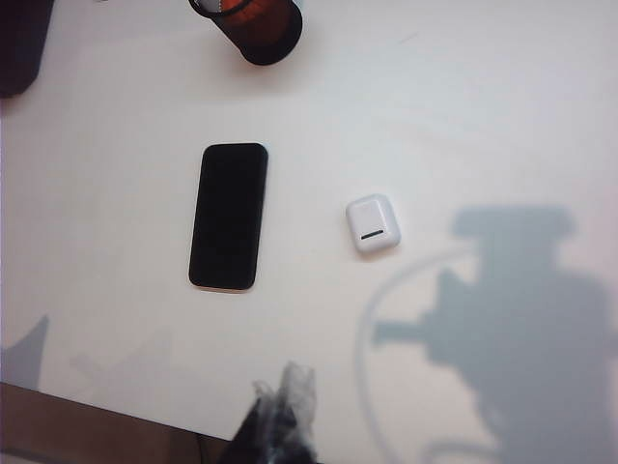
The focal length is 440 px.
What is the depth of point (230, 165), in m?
0.50
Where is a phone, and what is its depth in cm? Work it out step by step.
Position in the image: (233, 178)
Edge pixels: (220, 288), (236, 144)
Span in pixels = √((236 − 220)² + (288 − 144)²) = 145 px
Physical span ≈ 16.3 cm
Depth = focal length × physical span / span in pixels = 440 × 16.3 / 145 = 49.5 cm
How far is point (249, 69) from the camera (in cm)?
52.4
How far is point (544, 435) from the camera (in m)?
0.35
